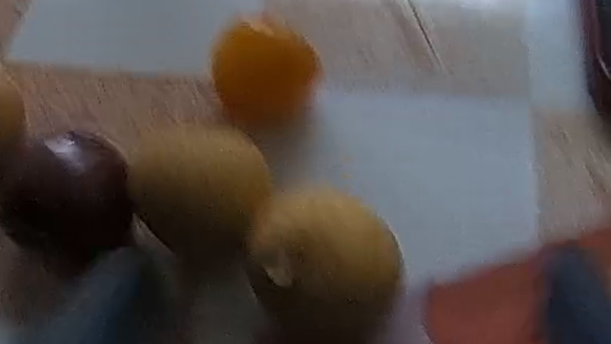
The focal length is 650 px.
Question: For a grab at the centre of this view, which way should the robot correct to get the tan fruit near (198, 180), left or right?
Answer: Left

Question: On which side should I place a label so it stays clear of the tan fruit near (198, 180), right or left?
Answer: Right

